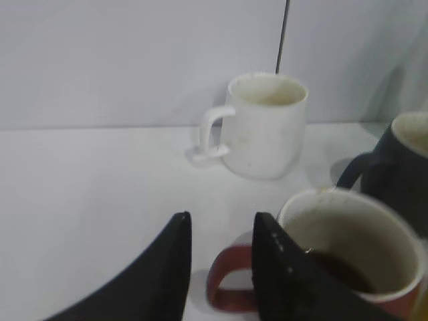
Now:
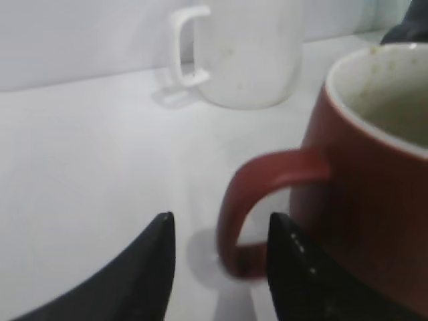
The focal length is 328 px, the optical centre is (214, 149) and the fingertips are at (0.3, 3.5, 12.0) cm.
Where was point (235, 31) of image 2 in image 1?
[250, 130]
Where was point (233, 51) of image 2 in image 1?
[247, 140]
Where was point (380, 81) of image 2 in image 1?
[324, 207]
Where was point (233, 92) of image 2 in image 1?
[244, 166]
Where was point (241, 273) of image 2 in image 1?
[220, 307]
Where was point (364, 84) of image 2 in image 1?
[313, 208]
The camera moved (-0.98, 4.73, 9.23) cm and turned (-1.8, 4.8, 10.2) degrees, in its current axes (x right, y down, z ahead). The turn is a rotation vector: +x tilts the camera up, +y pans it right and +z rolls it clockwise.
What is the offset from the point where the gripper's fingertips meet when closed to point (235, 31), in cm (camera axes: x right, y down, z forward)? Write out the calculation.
Match in image 1: (250, 130)
Lens distortion: small
With the camera's turn undone = (250, 130) rotated by (1.8, -4.8, -10.2) degrees = (218, 116)
Shift in y = 116 - 31 = 85 px
Pixels from centre = 116 - 149 = -33 px
Depth = (focal length * move down - pixels from centre * move ahead) / shift = (328 * 4.73 - (-33) * 9.23) / 85 = (1551.44 - (-304.59)) / 85 = 1856.03 / 85 = 21.8 cm
Right of the camera = (x - centre x) * depth / focal length = (235 - 214) * 21.8 / 328 = 1.4 cm
Down from the camera = (y - centre y) * depth / focal length = (31 - 149) * 21.8 / 328 = -7.8 cm
Offset = (right, down, depth) - fingertips = (1.4, -7.8, 21.8) - (0.3, 3.5, 12.0) = (1.1, -11.3, 9.8) cm
Between the fingers? no
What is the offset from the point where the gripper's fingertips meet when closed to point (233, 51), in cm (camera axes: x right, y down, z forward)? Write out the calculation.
Match in image 1: (247, 140)
Lens distortion: small
With the camera's turn undone = (247, 140) rotated by (1.8, -4.8, -10.2) degrees = (217, 127)
Shift in y = 127 - 51 = 76 px
Pixels from centre = 127 - 149 = -22 px
Depth = (focal length * move down - pixels from centre * move ahead) / shift = (328 * 4.73 - (-22) * 9.23) / 76 = (1551.44 - (-203.06)) / 76 = 1754.5 / 76 = 23.1 cm
Right of the camera = (x - centre x) * depth / focal length = (233 - 214) * 23.1 / 328 = 1.3 cm
Down from the camera = (y - centre y) * depth / focal length = (51 - 149) * 23.1 / 328 = -6.9 cm
Offset = (right, down, depth) - fingertips = (1.3, -6.9, 23.1) - (0.3, 3.5, 12.0) = (1.0, -10.4, 11.1) cm
Between the fingers? no
